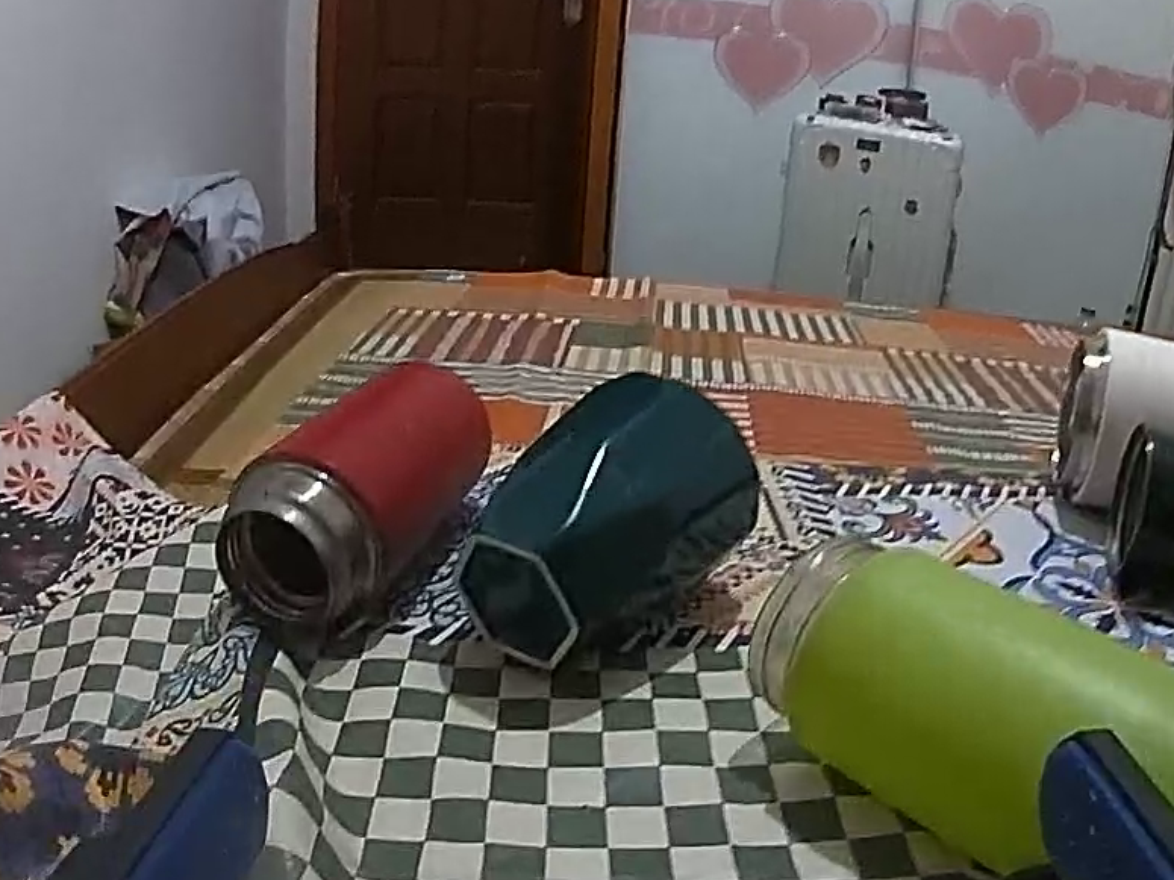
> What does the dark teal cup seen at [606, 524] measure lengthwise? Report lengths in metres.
Probably 0.101 m.
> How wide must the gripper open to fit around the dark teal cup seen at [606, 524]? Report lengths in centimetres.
About 6.6 cm across.
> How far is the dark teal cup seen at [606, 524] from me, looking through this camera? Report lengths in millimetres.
It's about 260 mm away.
